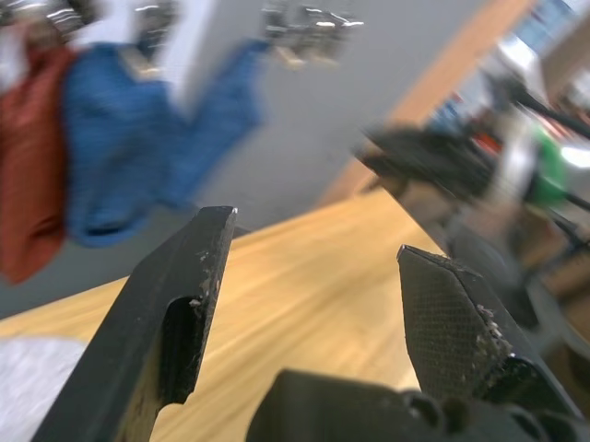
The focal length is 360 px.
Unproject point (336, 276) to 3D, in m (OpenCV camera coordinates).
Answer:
(0.058, 0.074, 0.482)

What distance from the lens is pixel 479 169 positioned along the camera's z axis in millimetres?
249

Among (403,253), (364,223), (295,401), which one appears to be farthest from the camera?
(364,223)

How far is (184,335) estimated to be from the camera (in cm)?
6.4

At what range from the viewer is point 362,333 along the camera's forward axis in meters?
0.429

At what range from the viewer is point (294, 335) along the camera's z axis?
1.306ft

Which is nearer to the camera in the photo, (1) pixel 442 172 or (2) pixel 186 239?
(2) pixel 186 239

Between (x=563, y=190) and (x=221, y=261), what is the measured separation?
0.880ft

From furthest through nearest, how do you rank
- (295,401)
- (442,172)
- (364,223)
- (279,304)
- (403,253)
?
(364,223) > (279,304) > (442,172) > (403,253) > (295,401)

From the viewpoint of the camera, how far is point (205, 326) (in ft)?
0.209

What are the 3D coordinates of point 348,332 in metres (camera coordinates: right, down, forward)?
(0.064, 0.130, 0.423)

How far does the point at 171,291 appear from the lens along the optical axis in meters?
0.063

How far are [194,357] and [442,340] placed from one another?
0.050 metres

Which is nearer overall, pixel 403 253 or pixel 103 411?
pixel 103 411

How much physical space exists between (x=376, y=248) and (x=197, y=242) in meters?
0.497

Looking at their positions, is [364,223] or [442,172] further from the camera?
[364,223]

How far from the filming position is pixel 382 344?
0.426 meters

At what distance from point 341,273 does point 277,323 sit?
12.7 centimetres

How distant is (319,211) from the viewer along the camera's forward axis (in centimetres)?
57.3

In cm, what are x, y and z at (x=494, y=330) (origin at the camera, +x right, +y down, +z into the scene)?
(3.6, 1.9, 6.3)

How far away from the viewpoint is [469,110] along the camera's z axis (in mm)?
236

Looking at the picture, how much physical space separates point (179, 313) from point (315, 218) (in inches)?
19.64

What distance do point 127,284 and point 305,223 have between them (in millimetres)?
479
